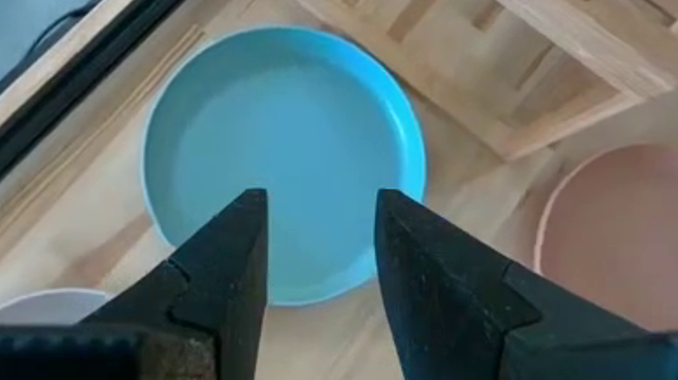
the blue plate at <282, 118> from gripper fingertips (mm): 291
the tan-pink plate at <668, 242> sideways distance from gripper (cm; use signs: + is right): 26.0
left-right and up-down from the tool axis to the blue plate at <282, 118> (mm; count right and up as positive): -7, -82
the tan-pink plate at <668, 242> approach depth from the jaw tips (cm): 24.1
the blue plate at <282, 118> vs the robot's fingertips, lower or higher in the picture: higher
